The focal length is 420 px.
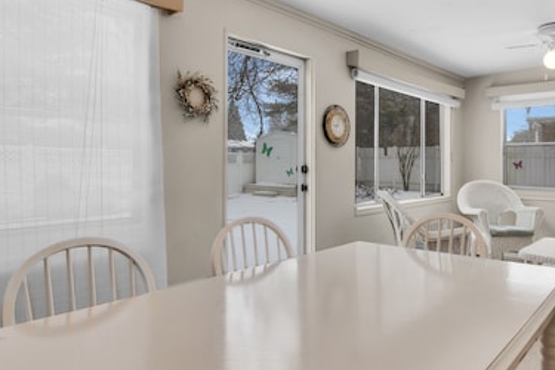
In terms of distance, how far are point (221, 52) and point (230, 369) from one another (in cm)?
234

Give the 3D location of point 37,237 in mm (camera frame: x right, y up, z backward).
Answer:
(-1036, -231, -2092)

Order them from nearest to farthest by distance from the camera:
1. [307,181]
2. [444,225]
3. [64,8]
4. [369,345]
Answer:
[369,345]
[64,8]
[307,181]
[444,225]

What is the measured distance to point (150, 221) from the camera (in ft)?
7.94

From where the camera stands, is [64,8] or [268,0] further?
[268,0]

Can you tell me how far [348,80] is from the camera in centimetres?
379

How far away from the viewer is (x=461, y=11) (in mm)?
3144

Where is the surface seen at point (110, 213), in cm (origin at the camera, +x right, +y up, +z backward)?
(-81, -14, -228)

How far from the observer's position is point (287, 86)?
3.43m

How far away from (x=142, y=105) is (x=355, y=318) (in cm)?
178

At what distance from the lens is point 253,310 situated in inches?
47.2

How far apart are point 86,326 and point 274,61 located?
2.57 metres

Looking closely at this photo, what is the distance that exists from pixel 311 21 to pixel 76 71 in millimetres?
1905

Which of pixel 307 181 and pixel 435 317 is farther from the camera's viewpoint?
pixel 307 181

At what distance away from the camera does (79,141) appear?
7.21 feet

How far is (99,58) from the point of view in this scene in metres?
2.26

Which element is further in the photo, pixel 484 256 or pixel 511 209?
pixel 511 209

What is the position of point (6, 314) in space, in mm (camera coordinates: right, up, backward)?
(-710, -347, -1284)

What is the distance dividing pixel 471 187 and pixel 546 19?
2254 millimetres

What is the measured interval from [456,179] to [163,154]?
4.10m

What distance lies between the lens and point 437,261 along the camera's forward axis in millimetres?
1648

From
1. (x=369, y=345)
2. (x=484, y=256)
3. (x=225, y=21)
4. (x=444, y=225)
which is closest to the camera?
(x=369, y=345)

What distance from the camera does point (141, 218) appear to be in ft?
7.85
